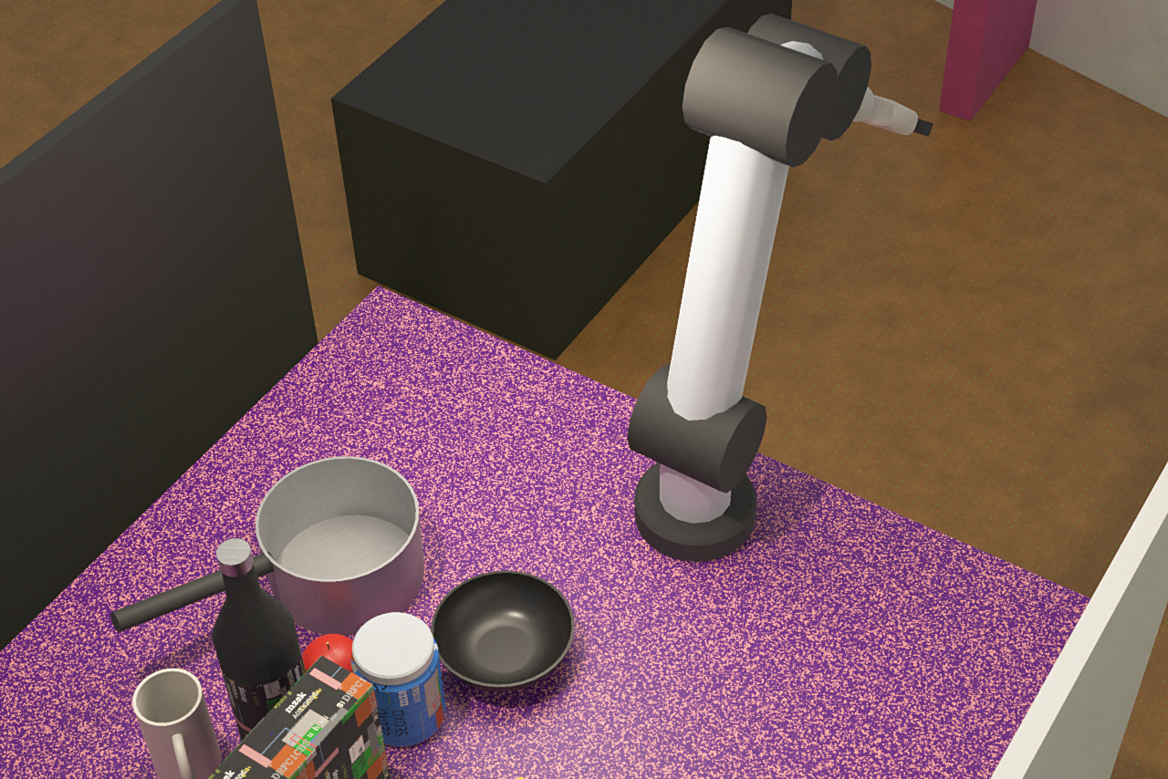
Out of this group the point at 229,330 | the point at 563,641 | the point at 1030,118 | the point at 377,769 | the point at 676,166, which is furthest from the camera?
the point at 1030,118

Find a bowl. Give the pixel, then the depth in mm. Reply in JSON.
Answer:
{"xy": [503, 630], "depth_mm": 1941}

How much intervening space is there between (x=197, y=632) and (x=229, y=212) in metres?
0.54

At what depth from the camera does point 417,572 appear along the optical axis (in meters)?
1.96

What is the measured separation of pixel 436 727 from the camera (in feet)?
6.08

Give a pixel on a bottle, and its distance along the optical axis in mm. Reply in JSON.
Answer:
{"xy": [253, 640], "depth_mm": 1689}

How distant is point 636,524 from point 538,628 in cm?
17.4

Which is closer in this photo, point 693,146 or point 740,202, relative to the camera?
point 740,202

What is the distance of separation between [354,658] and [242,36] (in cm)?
75.8

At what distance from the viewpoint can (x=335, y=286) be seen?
11.607 feet

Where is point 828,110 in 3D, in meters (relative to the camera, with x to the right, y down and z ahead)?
(0.230, -0.262, 1.750)

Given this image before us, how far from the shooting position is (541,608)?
194.4cm

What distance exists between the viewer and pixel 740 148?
1.73 metres

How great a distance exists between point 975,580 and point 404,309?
772mm

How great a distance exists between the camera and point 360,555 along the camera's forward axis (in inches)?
79.39

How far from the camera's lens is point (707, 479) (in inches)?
75.04

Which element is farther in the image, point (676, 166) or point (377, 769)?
point (676, 166)

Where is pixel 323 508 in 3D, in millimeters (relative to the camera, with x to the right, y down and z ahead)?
(-286, 131, 2039)

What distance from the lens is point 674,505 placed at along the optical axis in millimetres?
1988
